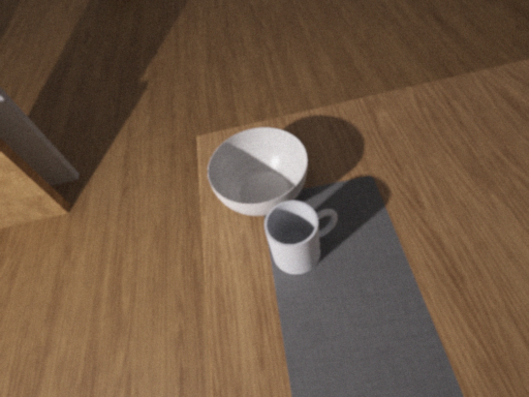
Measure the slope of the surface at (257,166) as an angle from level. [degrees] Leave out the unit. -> 43
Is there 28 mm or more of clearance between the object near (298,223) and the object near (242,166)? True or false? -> false
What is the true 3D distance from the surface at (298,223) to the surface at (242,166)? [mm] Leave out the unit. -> 175
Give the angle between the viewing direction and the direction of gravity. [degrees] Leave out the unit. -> 37
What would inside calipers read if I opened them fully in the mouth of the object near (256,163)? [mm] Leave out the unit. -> 165
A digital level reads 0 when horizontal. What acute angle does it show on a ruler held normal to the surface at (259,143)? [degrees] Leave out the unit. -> 17
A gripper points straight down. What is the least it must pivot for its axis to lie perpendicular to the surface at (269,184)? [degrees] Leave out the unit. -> 0
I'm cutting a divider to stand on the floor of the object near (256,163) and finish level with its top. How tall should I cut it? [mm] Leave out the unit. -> 77
